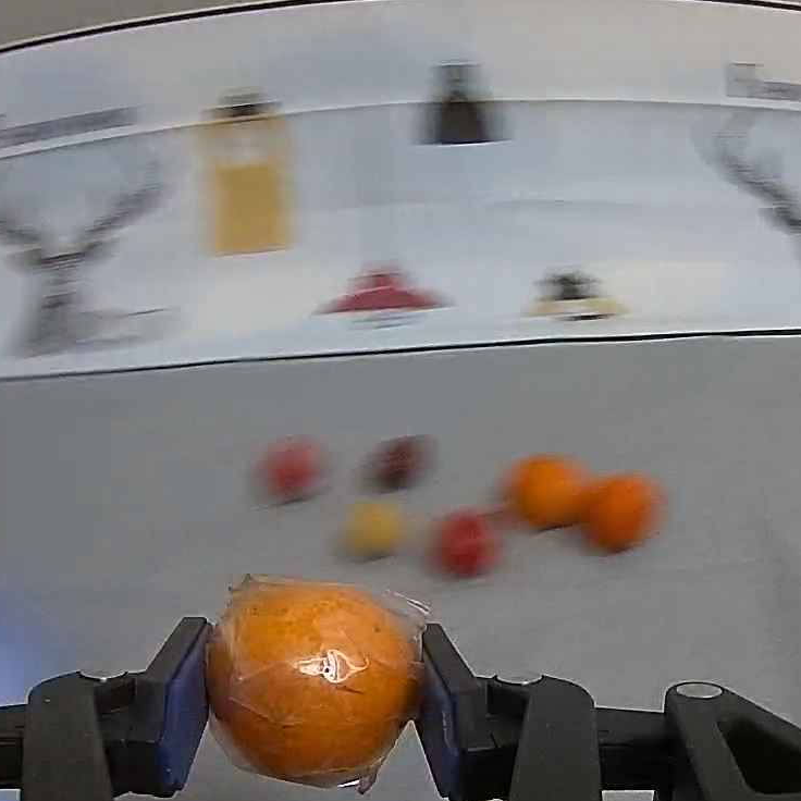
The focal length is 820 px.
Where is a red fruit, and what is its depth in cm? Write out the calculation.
Position in the image: (468, 547)
Edge pixels: (465, 510), (465, 577)
Span in the image = 577 - 510 = 67 px
Physical span ~ 3.1 cm
Distance = focal length * physical span / span in the image = 820 * 3.1 / 67 = 37.9 cm
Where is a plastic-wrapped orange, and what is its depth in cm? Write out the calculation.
Position in the image: (546, 489)
Edge pixels: (505, 493), (587, 493)
Span in the image = 587 - 505 = 82 px
Physical span ~ 4.2 cm
Distance = focal length * physical span / span in the image = 820 * 4.2 / 82 = 42.0 cm
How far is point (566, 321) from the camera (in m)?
0.545
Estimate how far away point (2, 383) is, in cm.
55.9
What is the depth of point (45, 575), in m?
0.405
